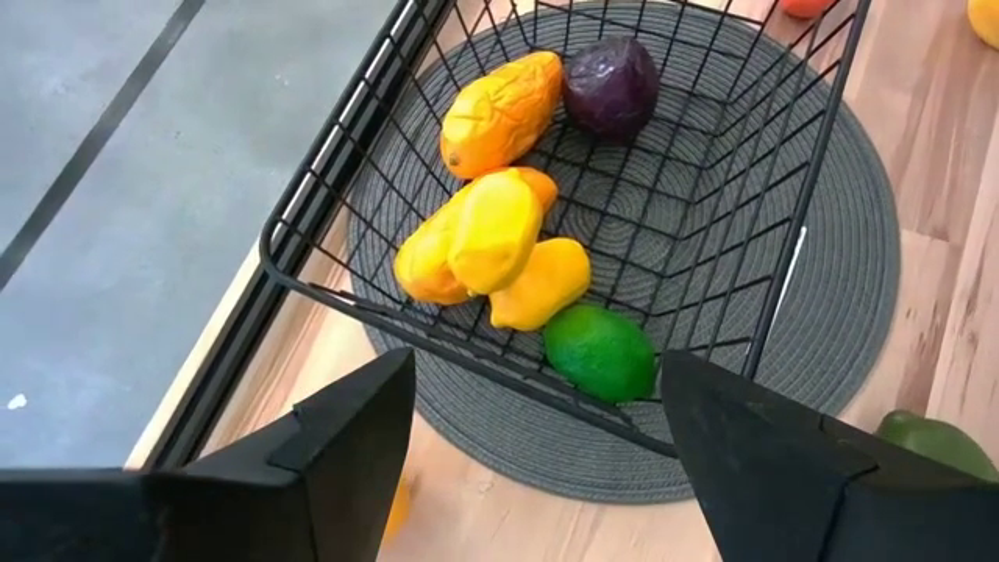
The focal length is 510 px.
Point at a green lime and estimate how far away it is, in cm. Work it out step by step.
Location: (601, 352)
Opposite edges: (586, 394), (614, 311)
Apparent size = √((614 - 586)² + (394 - 311)²) = 88 px
Real size ≈ 5.0 cm
Depth = focal length · real size / apparent size = 510 · 5.0 / 88 = 29.0 cm
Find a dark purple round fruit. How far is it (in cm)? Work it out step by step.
Location: (609, 86)
Opposite edges: (611, 36), (611, 141)
Apparent size = 141 - 36 = 105 px
Real size ≈ 6.6 cm
Depth = focal length · real size / apparent size = 510 · 6.6 / 105 = 32.1 cm
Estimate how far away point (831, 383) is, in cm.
30.7
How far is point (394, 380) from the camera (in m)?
0.087
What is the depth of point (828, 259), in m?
0.329
